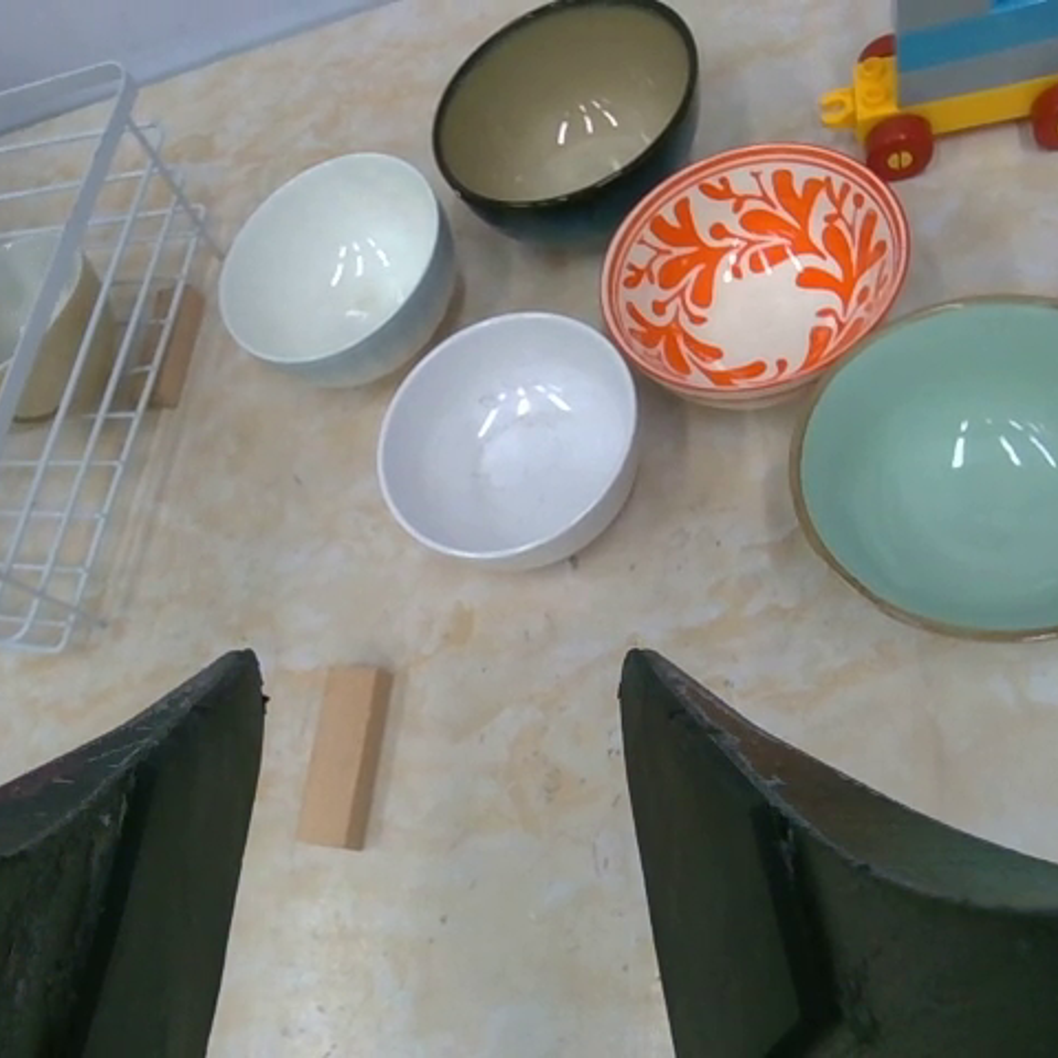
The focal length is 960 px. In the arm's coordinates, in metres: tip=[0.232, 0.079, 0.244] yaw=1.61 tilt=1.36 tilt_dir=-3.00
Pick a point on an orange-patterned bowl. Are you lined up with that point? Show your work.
Orange-patterned bowl: pixel (754, 265)
Spot straight below the gripper: (706, 866)
Gap right in the picture: about 0.052 m
Gap up in the picture: about 0.238 m
Picture right, in the arm's axes = (cos(yaw), sin(yaw)) = (cos(1.61), sin(1.61)) = (-0.039, 0.999)
Picture up, in the arm's axes = (-sin(yaw), cos(yaw)) = (-0.999, -0.039)
Move = gap right * picture right + gap up * picture up = 0.052 * (-0.039, 0.999) + 0.238 * (-0.999, -0.039) = (-0.240, 0.043) m
Goal = tip + move = (0.232, 0.079) + (-0.240, 0.043) = (-0.008, 0.122) m
Distance to move = sqrt((-0.240)^2 + 0.043^2) = 0.244 m
Lined up (within 0.02 m)? 0.244 >= 0.02, so no
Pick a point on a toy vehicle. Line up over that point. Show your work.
Toy vehicle: pixel (986, 67)
Spot straight below the gripper: (706, 866)
Gap right in the picture: about 0.152 m
Gap up in the picture: about 0.289 m
Picture right, in the arm's axes = (cos(yaw), sin(yaw)) = (cos(1.61), sin(1.61)) = (-0.039, 0.999)
Picture up, in the arm's axes = (-sin(yaw), cos(yaw)) = (-0.999, -0.039)
Move = gap right * picture right + gap up * picture up = 0.152 * (-0.039, 0.999) + 0.289 * (-0.999, -0.039) = (-0.295, 0.141) m
Goal = tip + move = (0.232, 0.079) + (-0.295, 0.141) = (-0.063, 0.220) m
Distance to move = sqrt((-0.295)^2 + 0.141^2) = 0.327 m
Lined up before the move (within 0.02 m)? 0.327 >= 0.02, so no
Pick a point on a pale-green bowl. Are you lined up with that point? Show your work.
Pale-green bowl: pixel (1003, 459)
Spot straight below the gripper: (706, 866)
Gap right in the picture: about 0.123 m
Gap up in the picture: about 0.126 m
Picture right, in the arm's axes = (cos(yaw), sin(yaw)) = (cos(1.61), sin(1.61)) = (-0.039, 0.999)
Picture up, in the arm's axes = (-sin(yaw), cos(yaw)) = (-0.999, -0.039)
Move = gap right * picture right + gap up * picture up = 0.123 * (-0.039, 0.999) + 0.126 * (-0.999, -0.039) = (-0.131, 0.118) m
Goal = tip + move = (0.232, 0.079) + (-0.131, 0.118) = (0.101, 0.197) m
Distance to move = sqrt((-0.131)^2 + 0.118^2) = 0.176 m
Lined up (within 0.02 m)? 0.176 >= 0.02, so no
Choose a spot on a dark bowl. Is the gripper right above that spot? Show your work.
Dark bowl: pixel (563, 111)
Spot straight below the gripper: (706, 866)
Gap right in the picture: about -0.022 m
Gap up in the picture: about 0.346 m
Picture right, in the arm's axes = (cos(yaw), sin(yaw)) = (cos(1.61), sin(1.61)) = (-0.039, 0.999)
Picture up, in the arm's axes = (-sin(yaw), cos(yaw)) = (-0.999, -0.039)
Move = gap right * picture right + gap up * picture up = -0.022 * (-0.039, 0.999) + 0.346 * (-0.999, -0.039) = (-0.345, -0.035) m
Goal = tip + move = (0.232, 0.079) + (-0.345, -0.035) = (-0.113, 0.044) m
Distance to move = sqrt((-0.345)^2 + (-0.035)^2) = 0.347 m
Lined up (within 0.02 m)? 0.347 >= 0.02, so no
